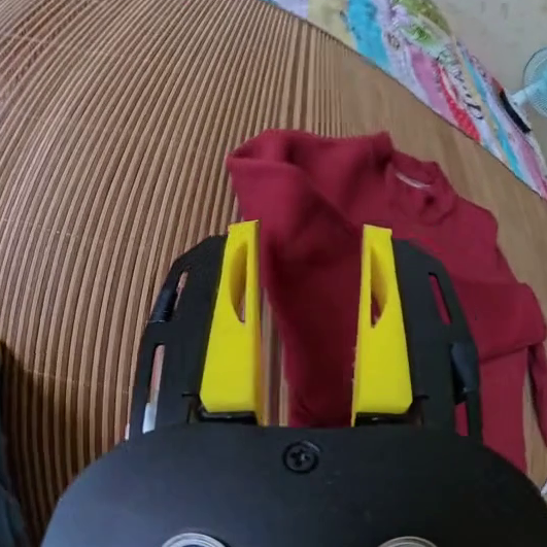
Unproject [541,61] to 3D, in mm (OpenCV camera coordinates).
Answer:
(1115, -864, 636)

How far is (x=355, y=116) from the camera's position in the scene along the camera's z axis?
0.338 m

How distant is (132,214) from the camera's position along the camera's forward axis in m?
0.200

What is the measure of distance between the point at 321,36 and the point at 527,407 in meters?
0.757

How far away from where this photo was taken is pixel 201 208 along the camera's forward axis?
222 millimetres

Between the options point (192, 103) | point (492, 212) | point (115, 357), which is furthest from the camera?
point (492, 212)

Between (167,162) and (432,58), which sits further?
(432,58)

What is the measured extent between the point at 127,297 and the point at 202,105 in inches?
7.32

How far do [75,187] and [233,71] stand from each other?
0.206 m

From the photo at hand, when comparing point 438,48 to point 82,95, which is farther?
point 438,48

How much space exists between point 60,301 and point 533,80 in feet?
5.379

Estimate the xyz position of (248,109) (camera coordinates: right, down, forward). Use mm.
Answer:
(-30, -165, 265)

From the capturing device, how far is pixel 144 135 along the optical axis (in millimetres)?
215

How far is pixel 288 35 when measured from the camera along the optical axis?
1.064 feet

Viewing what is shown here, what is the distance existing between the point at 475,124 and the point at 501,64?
0.822 m

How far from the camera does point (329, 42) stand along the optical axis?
36.3 cm

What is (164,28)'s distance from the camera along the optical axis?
0.796 ft

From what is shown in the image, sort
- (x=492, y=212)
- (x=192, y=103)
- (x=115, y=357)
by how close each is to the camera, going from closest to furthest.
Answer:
(x=115, y=357) → (x=192, y=103) → (x=492, y=212)

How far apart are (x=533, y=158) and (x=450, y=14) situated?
715mm

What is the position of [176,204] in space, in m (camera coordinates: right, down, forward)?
(-0.076, -0.051, 0.214)

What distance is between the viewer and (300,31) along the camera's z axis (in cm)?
33.8

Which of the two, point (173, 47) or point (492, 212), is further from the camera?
point (492, 212)

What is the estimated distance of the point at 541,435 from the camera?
37.5cm
